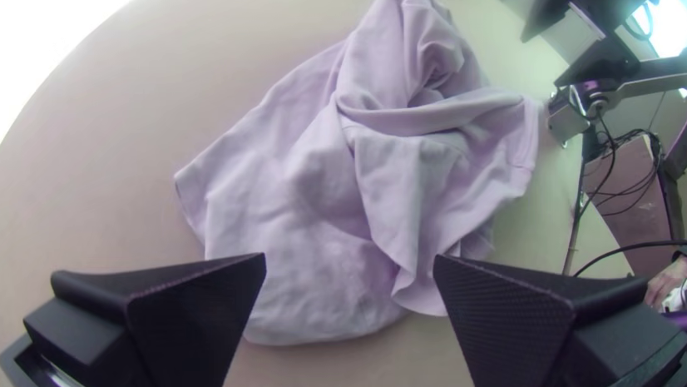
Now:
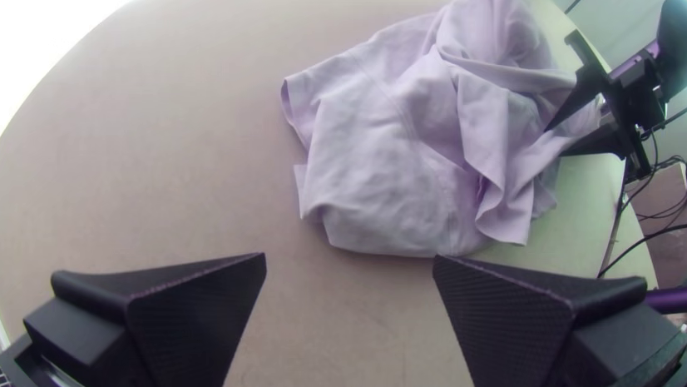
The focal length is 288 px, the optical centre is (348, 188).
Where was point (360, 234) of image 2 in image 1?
[269, 334]
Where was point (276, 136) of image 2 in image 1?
[180, 235]
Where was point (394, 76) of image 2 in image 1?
[289, 144]
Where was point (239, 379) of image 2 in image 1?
out of view
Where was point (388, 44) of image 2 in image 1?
[284, 100]
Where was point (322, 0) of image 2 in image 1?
[214, 56]
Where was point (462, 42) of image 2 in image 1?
[365, 83]
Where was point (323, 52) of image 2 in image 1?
[216, 126]
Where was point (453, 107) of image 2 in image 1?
[352, 179]
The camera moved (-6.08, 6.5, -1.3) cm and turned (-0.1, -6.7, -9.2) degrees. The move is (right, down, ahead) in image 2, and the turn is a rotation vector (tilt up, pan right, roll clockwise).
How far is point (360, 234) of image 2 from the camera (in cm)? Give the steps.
Same point in image 1: (269, 334)
Lens distortion: too large to triangulate
Estimated depth ≈ 20.5 cm
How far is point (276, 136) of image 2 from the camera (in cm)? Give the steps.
Same point in image 1: (180, 235)
Lens distortion: too large to triangulate
Estimated depth ≈ 24.4 cm
